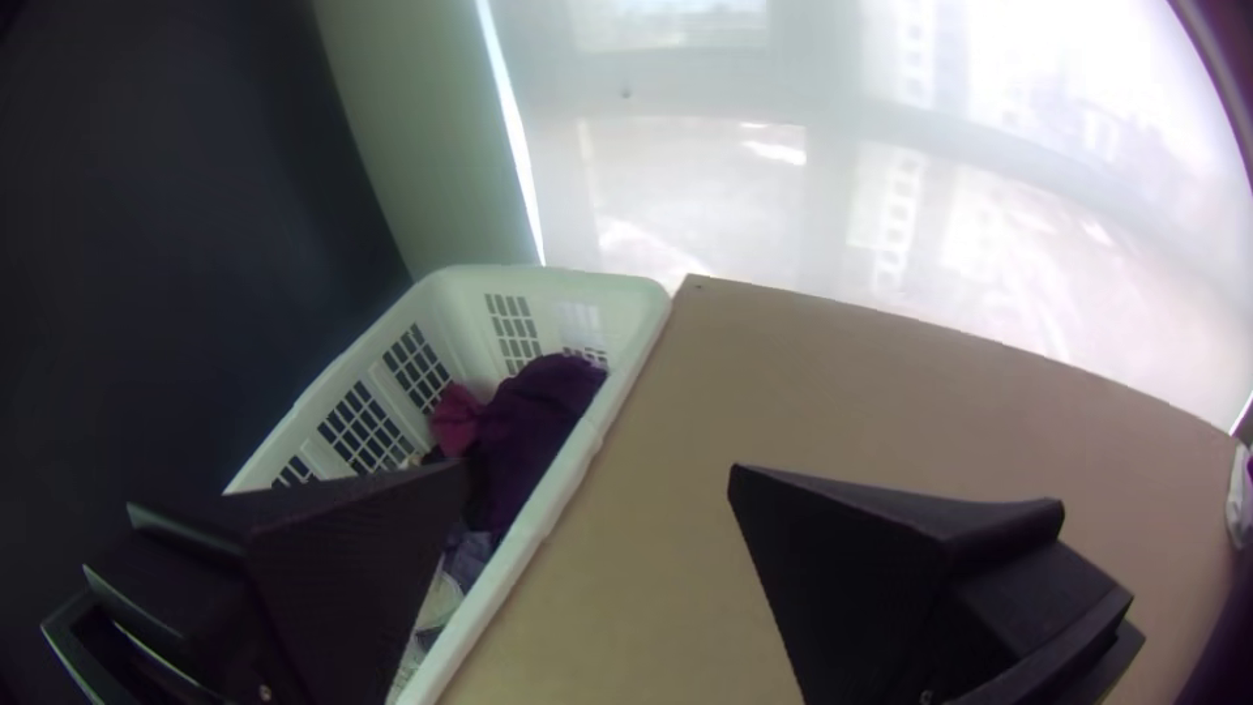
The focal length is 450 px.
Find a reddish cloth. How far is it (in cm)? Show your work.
Position in the image: (458, 418)
Edge pixels: (441, 449), (469, 393)
Size in the image = sqrt((469 - 441)^2 + (449 - 393)^2) = 63 px
Actual size ≈ 10.2 cm
Depth = focal length * actual size / size in the image = 450 * 10.2 / 63 = 72.9 cm
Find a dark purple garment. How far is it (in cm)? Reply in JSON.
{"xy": [527, 438], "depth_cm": 60.7}
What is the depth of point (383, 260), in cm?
118.0
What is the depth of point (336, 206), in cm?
99.9
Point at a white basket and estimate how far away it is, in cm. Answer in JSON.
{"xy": [542, 522], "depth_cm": 32.3}
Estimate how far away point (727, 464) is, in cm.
34.7
